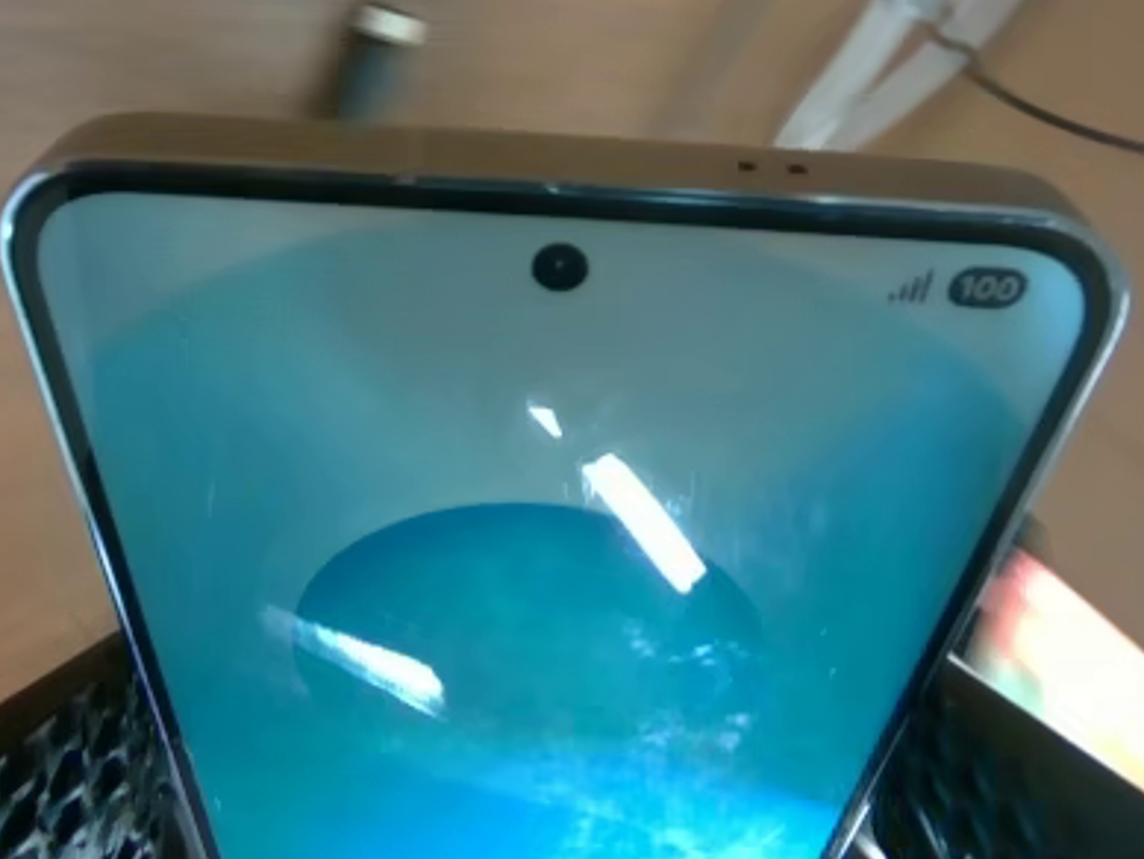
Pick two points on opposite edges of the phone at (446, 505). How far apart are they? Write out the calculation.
Actual span ~ 6.9 cm
Edge pixels: (76, 485), (1006, 536)
Span in pixels = sqrt((1006 - 76)**2 + (536 - 485)**2) = 931 px
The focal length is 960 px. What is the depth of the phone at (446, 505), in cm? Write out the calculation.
Distance from the camera = focal length * actual span / span in pixels = 960 * 6.9 / 931 = 7.1 cm
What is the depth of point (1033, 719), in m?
0.07
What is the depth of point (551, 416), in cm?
6.6
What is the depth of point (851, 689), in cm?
7.9
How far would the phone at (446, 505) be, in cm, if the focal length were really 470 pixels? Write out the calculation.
Distance from the camera = focal length * actual span / span in pixels = 470 * 6.9 / 931 = 3.5 cm
